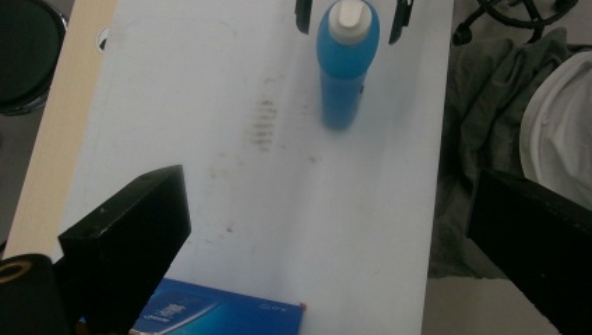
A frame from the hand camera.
(1) please estimate depth for pixel [307, 126]
A rough figure will do.
Solution: Roughly 42cm
(2) Between pixel [24, 31] and pixel [157, 85], what's the distance? A rough figure will do.
Solution: Roughly 66cm
(3) Please report the distance between the lens and pixel [168, 99]. A rough figure will do.
Solution: Roughly 44cm
(4) How far does pixel [342, 180] lie from the point of view of this shot? A rough figure will do.
Solution: Roughly 40cm
(5) depth check: pixel [24, 31] vs pixel [242, 177], which is farther
Solution: Pixel [24, 31]
(6) From the camera, how far is pixel [426, 201]? A rough figure will do.
Solution: Roughly 39cm
